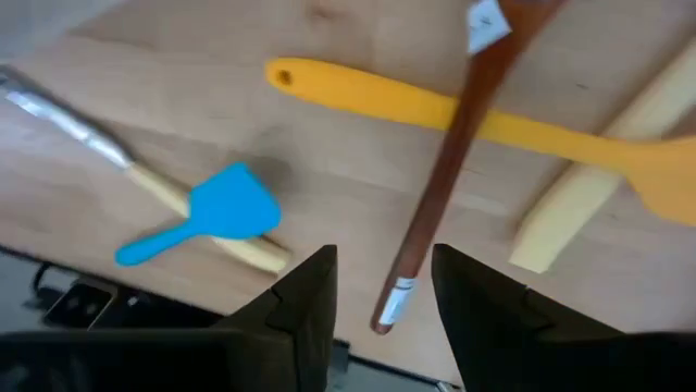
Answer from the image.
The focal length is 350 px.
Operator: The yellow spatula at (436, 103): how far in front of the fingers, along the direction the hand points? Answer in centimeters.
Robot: 3.7 centimetres
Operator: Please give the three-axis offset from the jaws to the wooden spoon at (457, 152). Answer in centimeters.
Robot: 3.0 centimetres to the right, then 2.6 centimetres up, then 3.3 centimetres forward
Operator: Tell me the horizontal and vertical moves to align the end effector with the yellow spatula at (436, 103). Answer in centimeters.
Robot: 2.1 centimetres to the right, then 4.3 centimetres up
